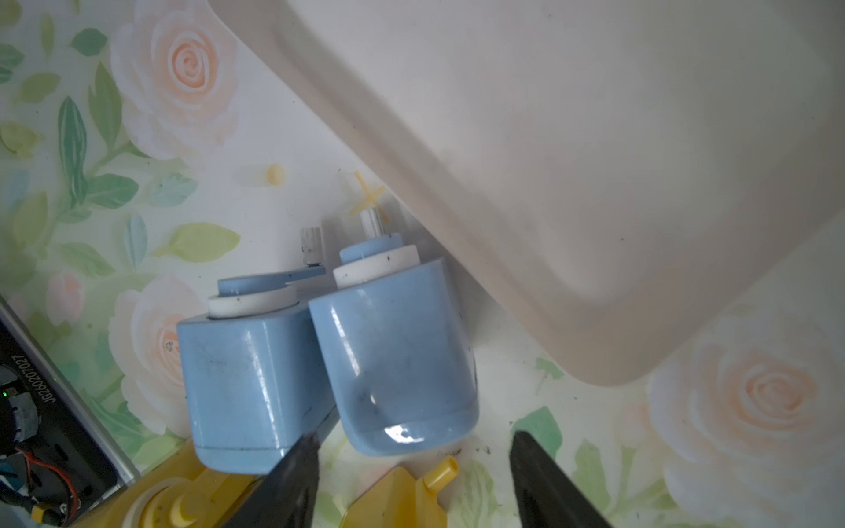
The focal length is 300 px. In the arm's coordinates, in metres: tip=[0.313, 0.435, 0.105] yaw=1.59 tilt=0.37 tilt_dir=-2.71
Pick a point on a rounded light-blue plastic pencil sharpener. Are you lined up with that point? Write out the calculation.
Rounded light-blue plastic pencil sharpener: pixel (394, 357)
Where the gripper would land: (422, 418)
Error right in the picture ≈ -0.012 m
Error up in the picture ≈ 0.021 m
Picture right, in the arm's axes = (cos(yaw), sin(yaw)) = (cos(1.59), sin(1.59)) = (-0.019, 1.000)
Picture up, in the arm's axes = (-sin(yaw), cos(yaw)) = (-1.000, -0.019)
Move = error right * picture right + error up * picture up = -0.012 * (-0.019, 1.000) + 0.021 * (-1.000, -0.019) = (-0.021, -0.012) m
New position = tip + move = (0.313, 0.435) + (-0.021, -0.012) = (0.292, 0.423) m
Distance to move = sqrt((-0.021)^2 + (-0.012)^2) = 0.024 m
Lined up (within 0.02 m)? 0.024 >= 0.02, so no
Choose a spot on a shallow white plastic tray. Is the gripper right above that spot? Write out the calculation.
Shallow white plastic tray: pixel (595, 183)
Where the gripper would land: (422, 418)
Error right in the picture ≈ 0.081 m
Error up in the picture ≈ 0.087 m
Picture right, in the arm's axes = (cos(yaw), sin(yaw)) = (cos(1.59), sin(1.59)) = (-0.019, 1.000)
Picture up, in the arm's axes = (-sin(yaw), cos(yaw)) = (-1.000, -0.019)
Move = error right * picture right + error up * picture up = 0.081 * (-0.019, 1.000) + 0.087 * (-1.000, -0.019) = (-0.089, 0.079) m
New position = tip + move = (0.313, 0.435) + (-0.089, 0.079) = (0.224, 0.514) m
Distance to move = sqrt((-0.089)^2 + 0.079^2) = 0.119 m
Lined up (within 0.02 m)? 0.119 >= 0.02, so no
